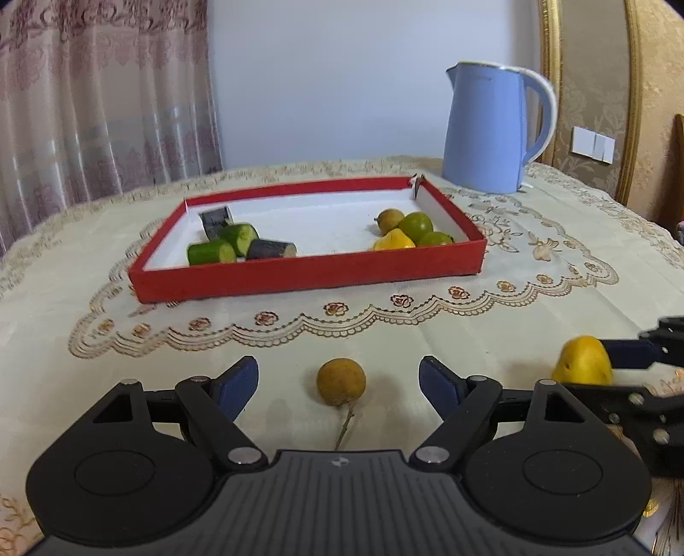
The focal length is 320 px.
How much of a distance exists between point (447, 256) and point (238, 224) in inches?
7.69

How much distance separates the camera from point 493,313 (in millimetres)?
234

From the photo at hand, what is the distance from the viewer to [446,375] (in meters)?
0.116

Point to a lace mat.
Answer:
(535, 265)

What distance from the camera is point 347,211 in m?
0.389

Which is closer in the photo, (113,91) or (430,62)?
(113,91)

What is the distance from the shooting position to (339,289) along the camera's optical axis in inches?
10.28

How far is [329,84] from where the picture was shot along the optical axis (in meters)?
1.016

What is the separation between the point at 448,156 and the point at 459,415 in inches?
21.45

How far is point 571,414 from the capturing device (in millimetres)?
66

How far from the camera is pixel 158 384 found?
177mm

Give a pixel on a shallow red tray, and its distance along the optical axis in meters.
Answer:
[299,274], 0.247 meters

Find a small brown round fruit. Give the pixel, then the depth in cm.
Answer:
(341,381), 16.2 cm

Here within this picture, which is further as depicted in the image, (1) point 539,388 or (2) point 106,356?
(2) point 106,356

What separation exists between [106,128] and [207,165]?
585 mm

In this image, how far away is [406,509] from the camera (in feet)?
0.144

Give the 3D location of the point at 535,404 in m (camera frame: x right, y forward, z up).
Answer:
(0.055, 0.073, -0.034)

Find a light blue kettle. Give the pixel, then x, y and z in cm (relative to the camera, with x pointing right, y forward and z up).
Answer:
(492, 128), at (25.2, 44.1, 25.7)

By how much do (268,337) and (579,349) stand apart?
0.647 ft

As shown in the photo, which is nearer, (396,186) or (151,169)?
(396,186)

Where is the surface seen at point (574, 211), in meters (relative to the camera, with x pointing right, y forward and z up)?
(0.412, 0.439, 0.127)
